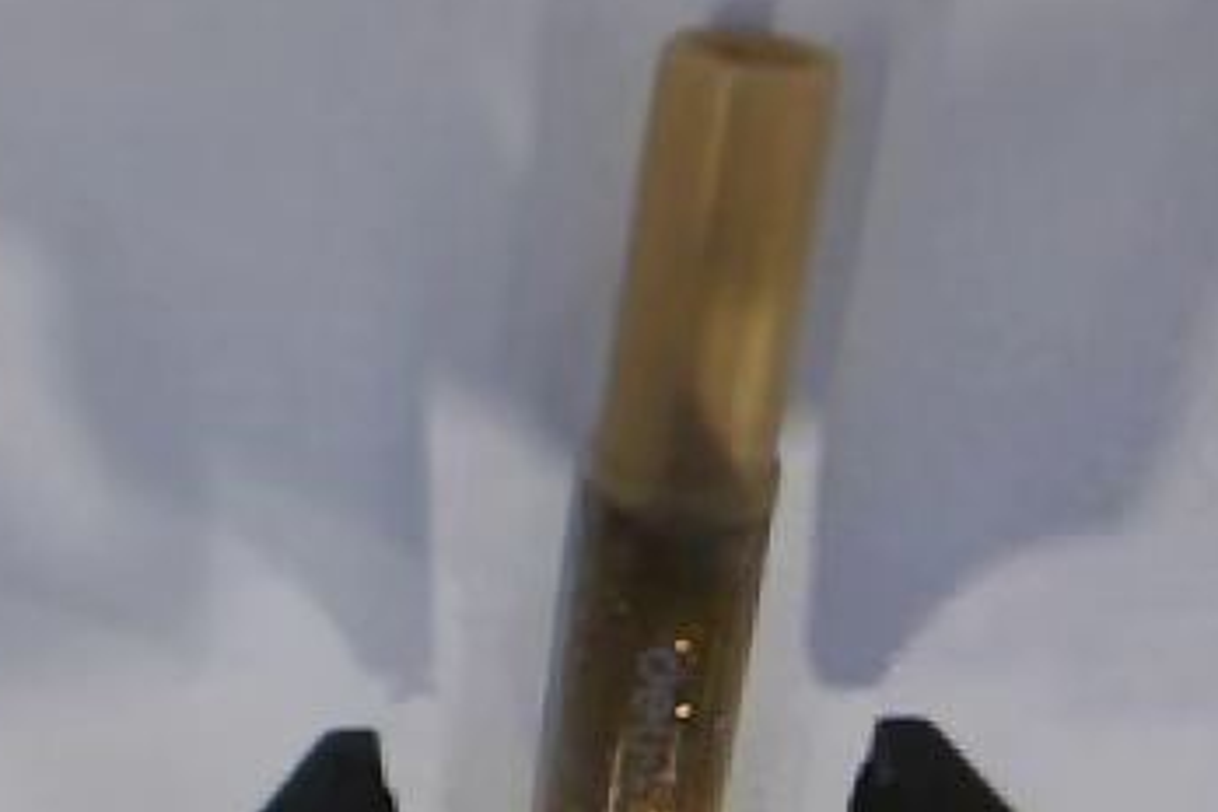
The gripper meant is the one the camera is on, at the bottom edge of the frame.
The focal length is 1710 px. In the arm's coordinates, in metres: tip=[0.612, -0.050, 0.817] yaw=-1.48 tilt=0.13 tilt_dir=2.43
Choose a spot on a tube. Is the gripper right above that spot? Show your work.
Tube: at (656, 694)
Going straight down, the gripper lands at: (616, 722)
Gap right in the picture ≈ 0.003 m
Gap up in the picture ≈ 0.002 m
Picture right, in the arm's axes = (cos(yaw), sin(yaw)) = (cos(-1.48), sin(-1.48)) = (0.091, -0.996)
Picture up, in the arm's axes = (-sin(yaw), cos(yaw)) = (0.996, 0.091)
Move = gap right × picture right + gap up × picture up = 0.003 × (0.091, -0.996) + 0.002 × (0.996, 0.091) = (0.002, -0.003) m
Target = tip + move = (0.612, -0.050) + (0.002, -0.003) = (0.614, -0.053) m
Distance to move = √(0.002² + (-0.003)²) = 0.004 m
Lined up (within 0.02 m)? 0.004 < 0.02, so yes
